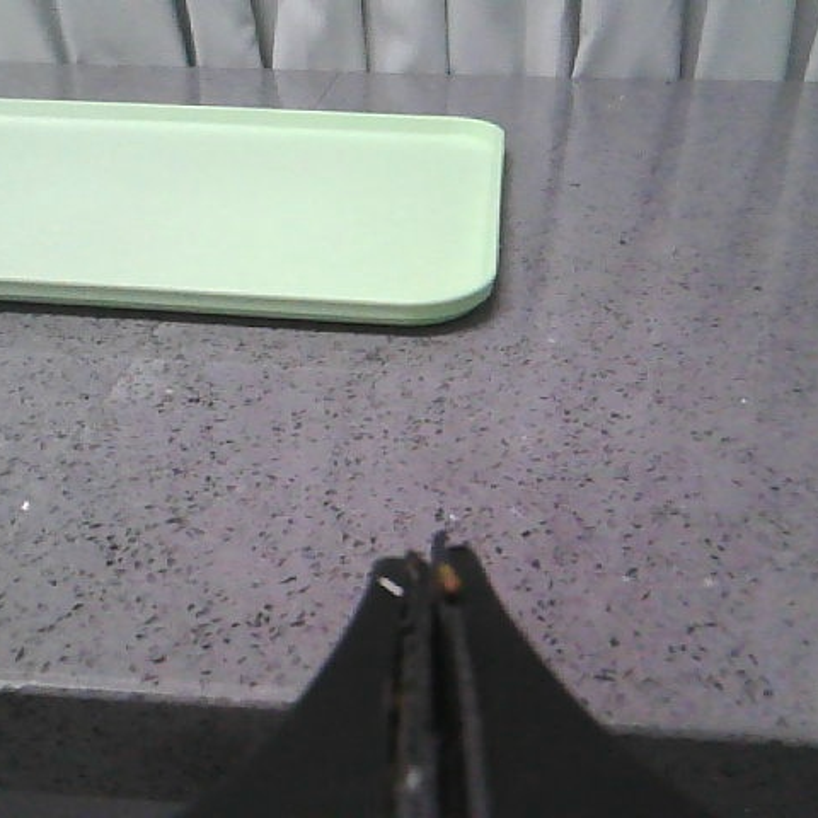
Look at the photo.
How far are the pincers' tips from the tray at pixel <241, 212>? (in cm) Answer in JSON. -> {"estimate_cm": 32.8}
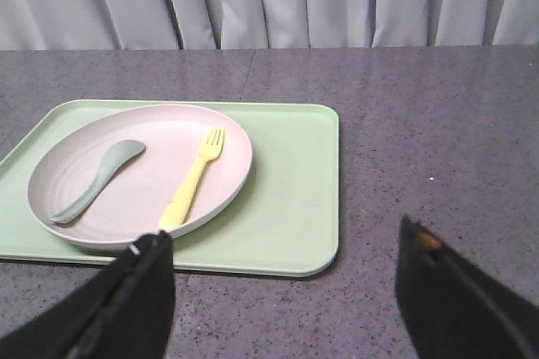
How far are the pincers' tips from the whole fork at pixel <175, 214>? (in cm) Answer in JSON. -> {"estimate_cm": 34.7}
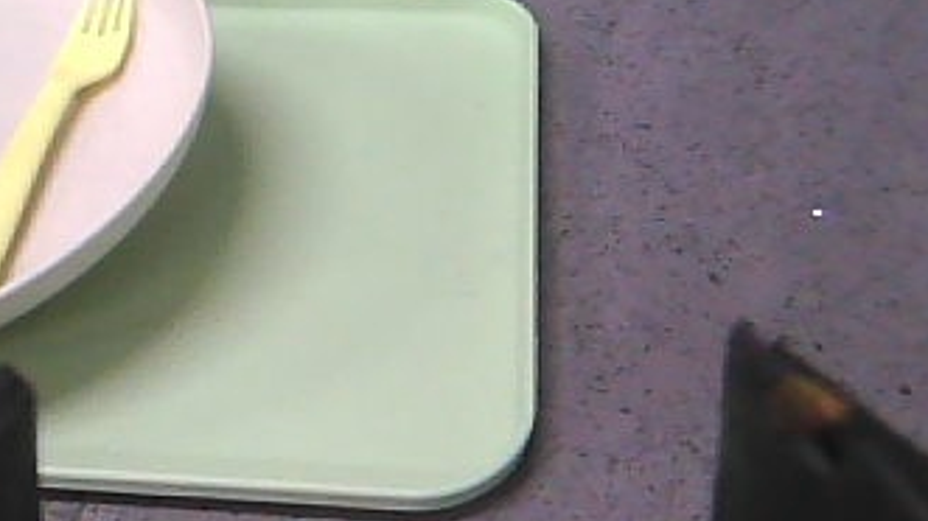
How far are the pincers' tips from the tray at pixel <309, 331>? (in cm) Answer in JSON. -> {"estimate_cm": 32.2}
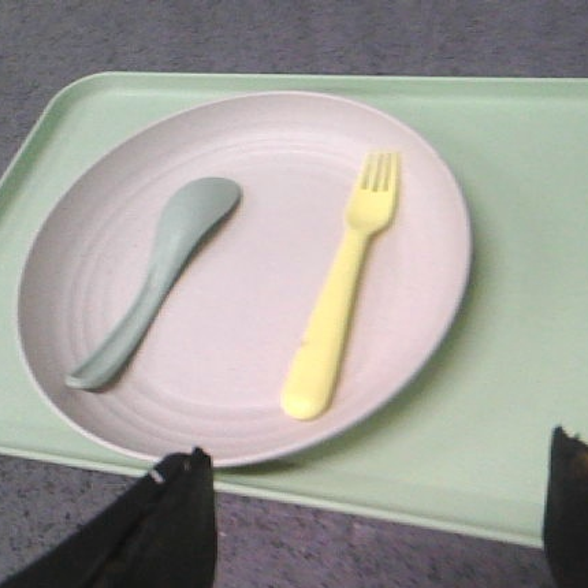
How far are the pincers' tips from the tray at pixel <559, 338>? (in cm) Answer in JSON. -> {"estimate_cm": 21.4}
